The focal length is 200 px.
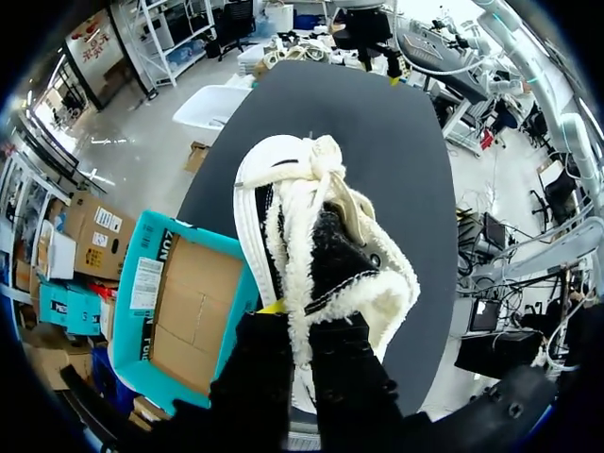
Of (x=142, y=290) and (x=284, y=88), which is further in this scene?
(x=284, y=88)

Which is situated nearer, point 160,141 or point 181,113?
point 181,113

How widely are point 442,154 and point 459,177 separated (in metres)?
1.361

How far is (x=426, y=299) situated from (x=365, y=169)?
1.117 feet

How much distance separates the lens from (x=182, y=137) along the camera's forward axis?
4.832 feet

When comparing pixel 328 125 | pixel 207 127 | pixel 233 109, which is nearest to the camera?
pixel 328 125

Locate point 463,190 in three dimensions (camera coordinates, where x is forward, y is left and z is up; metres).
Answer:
(1.360, -1.444, 0.287)

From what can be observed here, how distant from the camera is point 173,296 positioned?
0.355 metres

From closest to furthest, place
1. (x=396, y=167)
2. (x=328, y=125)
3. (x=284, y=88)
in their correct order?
(x=396, y=167), (x=328, y=125), (x=284, y=88)

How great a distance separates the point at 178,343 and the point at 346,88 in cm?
90.7

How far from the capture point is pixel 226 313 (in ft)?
1.150

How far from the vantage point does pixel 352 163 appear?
1.536 feet

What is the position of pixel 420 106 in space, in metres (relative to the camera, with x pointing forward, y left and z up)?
(0.576, -0.448, 0.446)

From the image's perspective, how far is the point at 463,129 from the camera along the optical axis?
127.0cm

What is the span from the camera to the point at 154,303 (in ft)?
1.024

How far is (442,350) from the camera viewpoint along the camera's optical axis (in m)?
0.312

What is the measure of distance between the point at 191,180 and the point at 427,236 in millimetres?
1511

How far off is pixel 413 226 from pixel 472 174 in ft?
5.959

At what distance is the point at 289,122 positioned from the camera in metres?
0.517

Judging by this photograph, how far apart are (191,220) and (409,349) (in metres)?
0.577

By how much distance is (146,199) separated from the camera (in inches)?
50.09

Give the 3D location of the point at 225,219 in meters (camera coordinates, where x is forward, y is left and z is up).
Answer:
(0.420, 0.175, 0.006)

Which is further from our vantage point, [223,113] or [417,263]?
[223,113]
